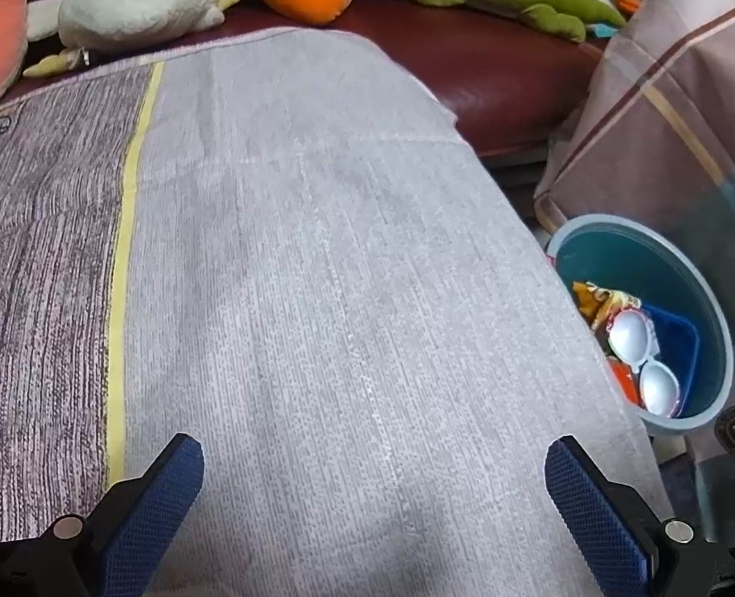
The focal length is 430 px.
Input: Give me the depth of the surface at <114, 432>. Reply in plain English.
Output: In this image, the depth of the surface at <114, 432> is roughly 7 in.
Input: Which one is closer up, the surface at <174, 586> or the surface at <383, 59>? Reply in plain English.
Output: Of the surface at <174, 586> and the surface at <383, 59>, the one in front from the camera's view is the surface at <174, 586>.
Input: Which would the camera see as farther away: the surface at <650, 228> or the surface at <124, 436>? Reply in plain English.
Output: Looking at the surface at <650, 228> and the surface at <124, 436>, the one further back is the surface at <650, 228>.
